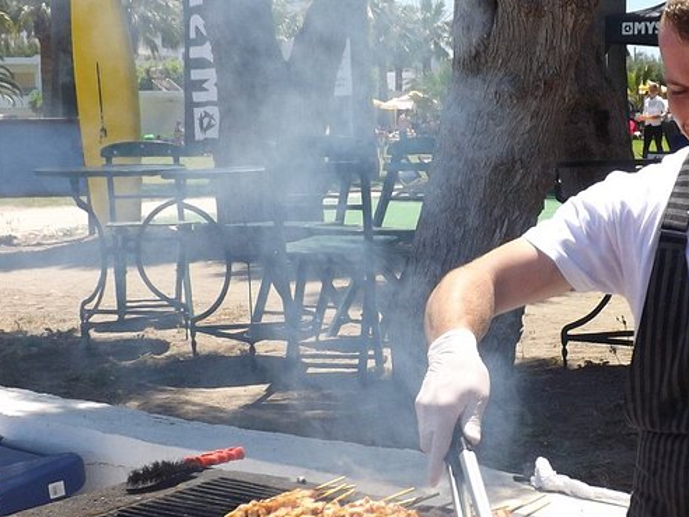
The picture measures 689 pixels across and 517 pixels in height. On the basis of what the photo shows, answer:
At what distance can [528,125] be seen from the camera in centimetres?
622

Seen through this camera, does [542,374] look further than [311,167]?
No

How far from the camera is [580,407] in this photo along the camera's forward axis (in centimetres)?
704

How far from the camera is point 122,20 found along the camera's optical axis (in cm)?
1370

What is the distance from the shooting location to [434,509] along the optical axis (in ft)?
9.28

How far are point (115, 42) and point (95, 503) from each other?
10973mm

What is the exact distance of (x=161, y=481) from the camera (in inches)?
131

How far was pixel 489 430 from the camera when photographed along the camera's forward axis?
651 cm

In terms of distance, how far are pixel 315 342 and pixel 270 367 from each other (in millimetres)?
491

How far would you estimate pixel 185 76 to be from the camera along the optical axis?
15.9 metres

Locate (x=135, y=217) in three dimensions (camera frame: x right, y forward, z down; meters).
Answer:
(-2.43, 15.57, -0.46)

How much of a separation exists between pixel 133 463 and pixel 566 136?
8812 millimetres

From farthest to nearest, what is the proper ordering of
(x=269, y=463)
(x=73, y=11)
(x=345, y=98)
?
(x=345, y=98)
(x=73, y=11)
(x=269, y=463)

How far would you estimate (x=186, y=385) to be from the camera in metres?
7.88

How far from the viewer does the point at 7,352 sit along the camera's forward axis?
360 inches

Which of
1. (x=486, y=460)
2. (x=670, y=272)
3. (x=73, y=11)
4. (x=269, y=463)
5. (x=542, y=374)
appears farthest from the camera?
(x=73, y=11)

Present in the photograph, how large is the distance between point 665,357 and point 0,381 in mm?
6049

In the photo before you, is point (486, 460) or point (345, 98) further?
point (345, 98)

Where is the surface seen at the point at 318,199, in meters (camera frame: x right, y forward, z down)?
(-0.21, 10.99, -0.48)

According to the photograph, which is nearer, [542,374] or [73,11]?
[542,374]

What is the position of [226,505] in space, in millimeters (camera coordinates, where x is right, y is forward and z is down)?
(-277, 3053, 579)

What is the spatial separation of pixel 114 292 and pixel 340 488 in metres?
9.57

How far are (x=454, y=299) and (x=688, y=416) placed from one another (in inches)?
21.9
